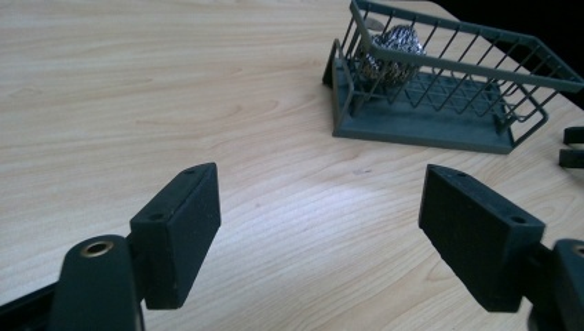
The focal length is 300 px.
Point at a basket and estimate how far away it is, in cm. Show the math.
Position in the image: (429, 115)
Edges: (329, 63), (544, 109)
Apparent size = √((544 − 329)² + (109 − 63)²) = 220 px
Physical size ≈ 24.2 cm
Depth = focal length × physical size ÷ apparent size = 300 × 24.2 ÷ 220 = 33.0 cm
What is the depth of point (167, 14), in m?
0.385
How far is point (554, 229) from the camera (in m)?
0.306
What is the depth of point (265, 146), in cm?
28.5
